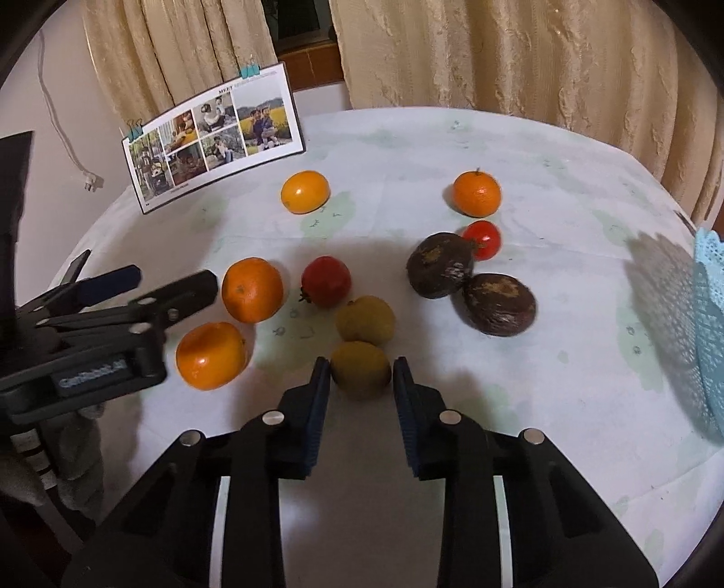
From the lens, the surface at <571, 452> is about 85mm away.
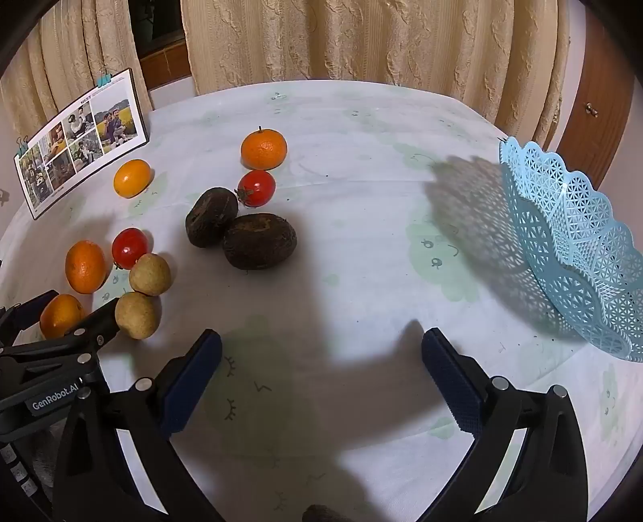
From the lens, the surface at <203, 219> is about 132mm away.
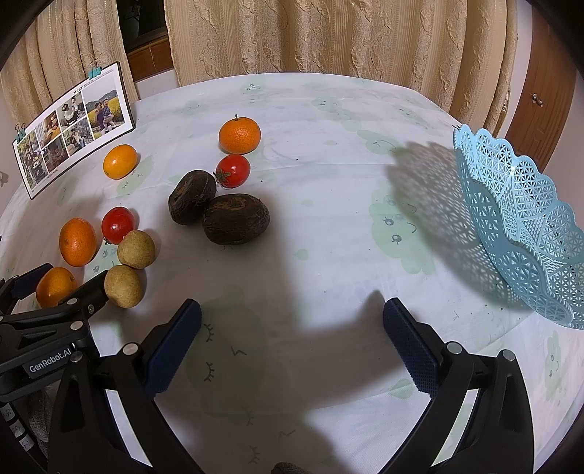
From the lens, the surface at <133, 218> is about 142mm away.
